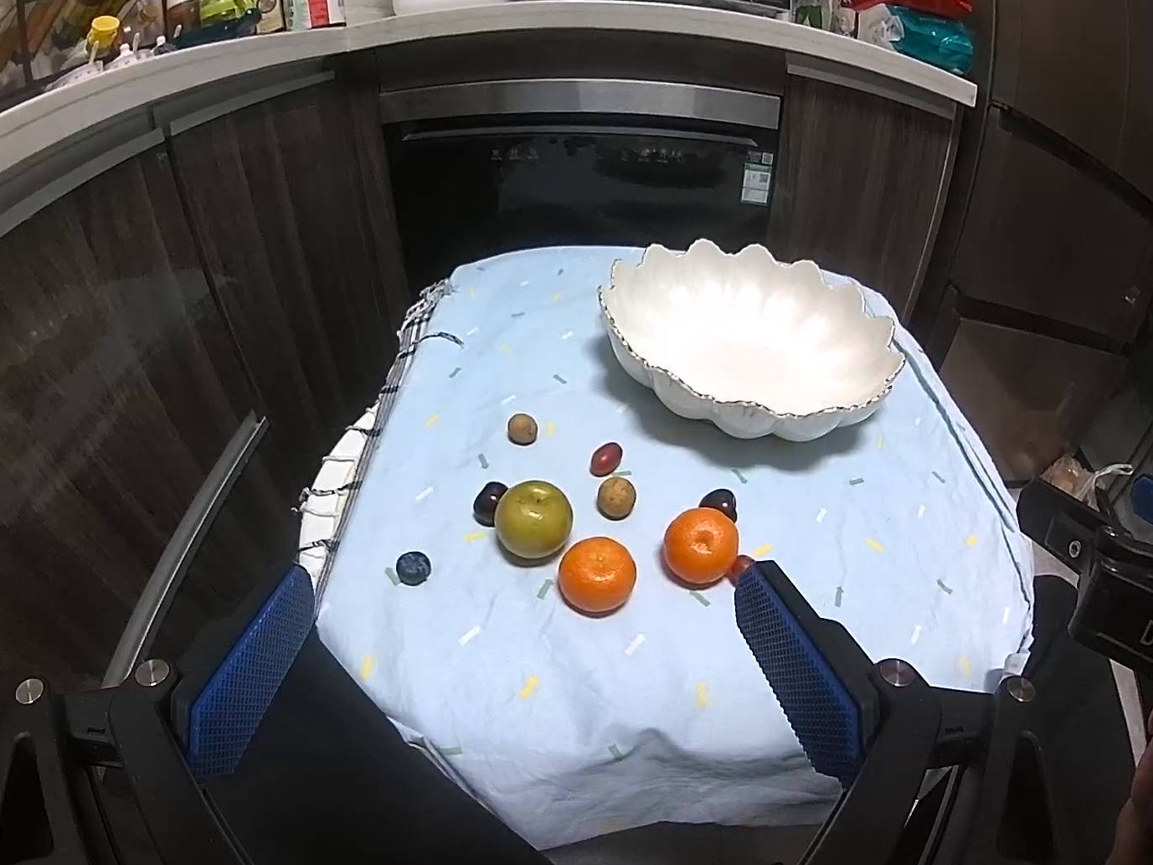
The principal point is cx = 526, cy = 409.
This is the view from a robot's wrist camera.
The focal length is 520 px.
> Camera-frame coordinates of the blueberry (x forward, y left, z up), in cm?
(30.5, 6.7, -9.0)
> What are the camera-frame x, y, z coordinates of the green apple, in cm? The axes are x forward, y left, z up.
(29.7, -0.6, -5.8)
